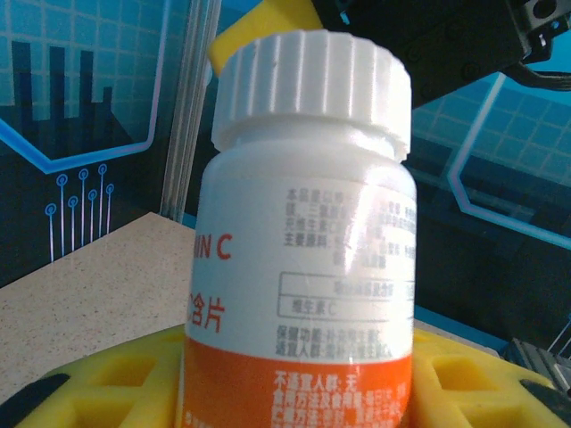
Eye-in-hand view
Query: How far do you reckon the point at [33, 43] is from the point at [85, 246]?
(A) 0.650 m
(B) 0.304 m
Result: (B) 0.304 m
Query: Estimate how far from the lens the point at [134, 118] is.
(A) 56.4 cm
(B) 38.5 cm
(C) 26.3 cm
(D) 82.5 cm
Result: (A) 56.4 cm
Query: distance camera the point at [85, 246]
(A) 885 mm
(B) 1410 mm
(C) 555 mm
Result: (C) 555 mm
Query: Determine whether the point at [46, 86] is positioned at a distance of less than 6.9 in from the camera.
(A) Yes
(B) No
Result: (B) No
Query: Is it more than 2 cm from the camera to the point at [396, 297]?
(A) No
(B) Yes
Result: (B) Yes
